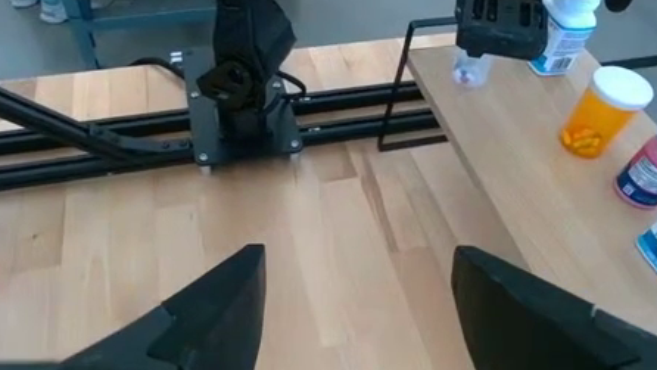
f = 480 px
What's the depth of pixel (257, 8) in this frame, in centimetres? 44.6cm
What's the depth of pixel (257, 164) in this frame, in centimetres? 57.4cm
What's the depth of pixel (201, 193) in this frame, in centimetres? 54.0cm
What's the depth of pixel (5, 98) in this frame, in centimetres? 44.1cm
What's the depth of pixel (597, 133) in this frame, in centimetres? 39.6cm
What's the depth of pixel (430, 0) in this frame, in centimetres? 225.1cm
